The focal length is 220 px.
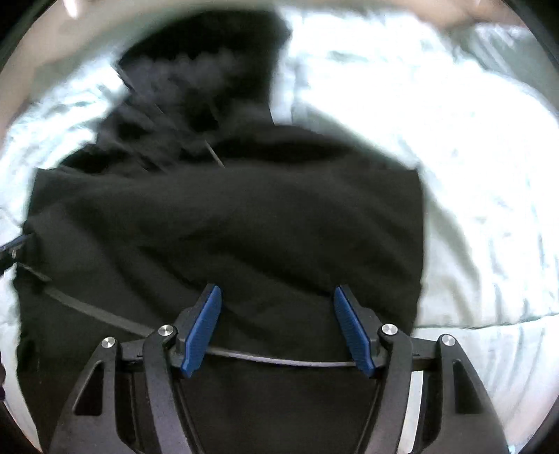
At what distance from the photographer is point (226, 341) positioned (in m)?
0.11

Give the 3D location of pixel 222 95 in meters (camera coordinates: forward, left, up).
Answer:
(0.195, 0.061, 0.149)

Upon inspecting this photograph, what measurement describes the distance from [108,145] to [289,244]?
25.5 cm

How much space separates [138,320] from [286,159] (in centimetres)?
17.1

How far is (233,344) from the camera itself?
0.10 meters

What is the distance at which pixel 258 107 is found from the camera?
0.20 metres

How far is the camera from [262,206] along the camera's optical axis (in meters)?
0.12

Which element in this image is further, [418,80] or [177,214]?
[418,80]

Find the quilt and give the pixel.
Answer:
(471,167)

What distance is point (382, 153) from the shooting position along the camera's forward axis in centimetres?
19.5

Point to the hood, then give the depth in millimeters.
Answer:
(202,80), 203 millimeters

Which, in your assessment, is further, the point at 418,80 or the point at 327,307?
the point at 418,80

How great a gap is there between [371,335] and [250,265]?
2.89 inches

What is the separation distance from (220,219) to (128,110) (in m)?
0.24

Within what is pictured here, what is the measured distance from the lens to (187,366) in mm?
61

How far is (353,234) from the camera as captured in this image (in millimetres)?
118

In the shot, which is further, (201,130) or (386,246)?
(201,130)

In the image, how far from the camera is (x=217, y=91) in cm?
19.6

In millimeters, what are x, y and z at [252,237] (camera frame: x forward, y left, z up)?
(114, 14, -3)
